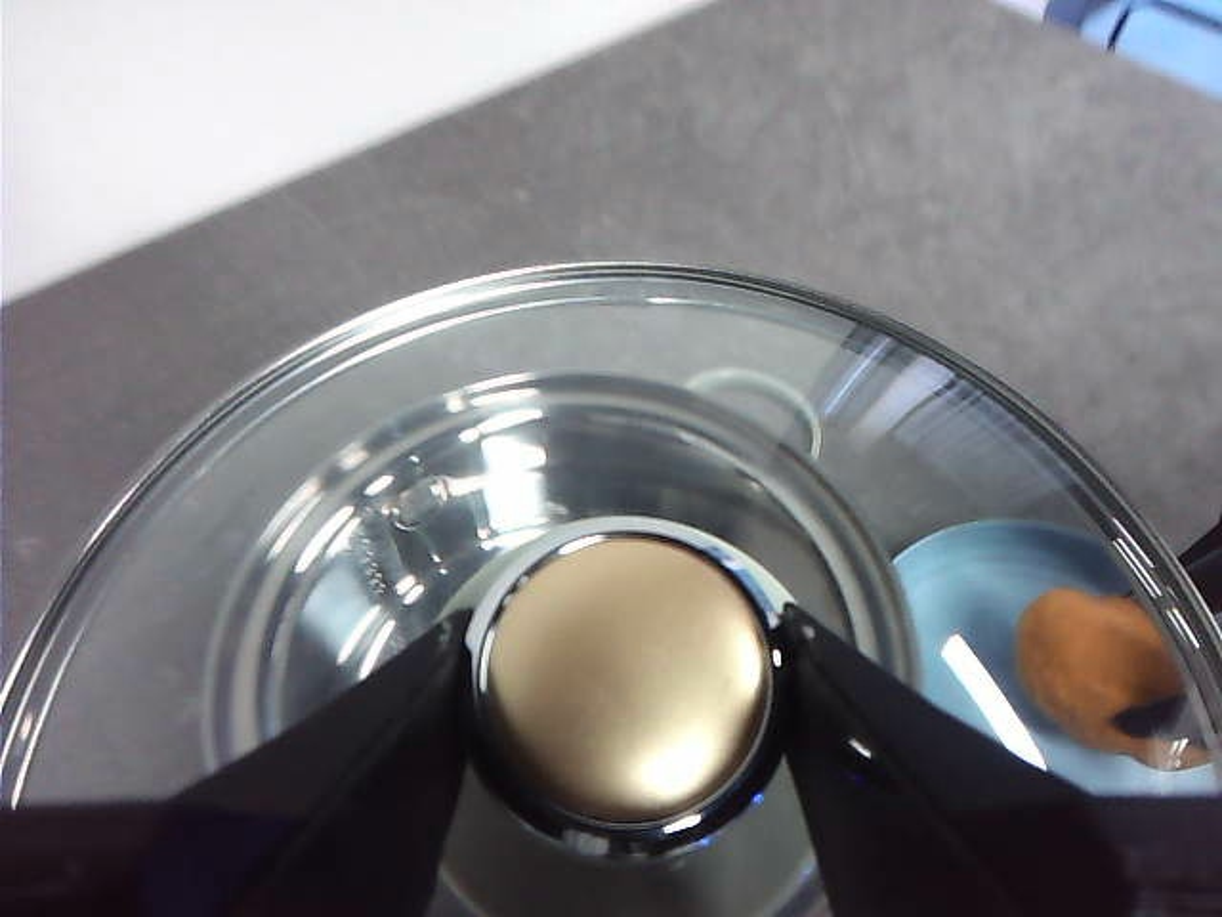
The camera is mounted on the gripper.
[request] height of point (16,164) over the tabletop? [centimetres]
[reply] Around 8.3 centimetres
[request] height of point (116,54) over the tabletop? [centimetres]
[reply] Around 12.4 centimetres
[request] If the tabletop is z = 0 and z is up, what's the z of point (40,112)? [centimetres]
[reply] Around 10.8 centimetres
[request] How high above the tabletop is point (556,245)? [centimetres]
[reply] Around 0.0 centimetres
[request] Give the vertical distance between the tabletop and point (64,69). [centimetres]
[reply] Around 12.7 centimetres
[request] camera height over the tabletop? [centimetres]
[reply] Around 41.6 centimetres
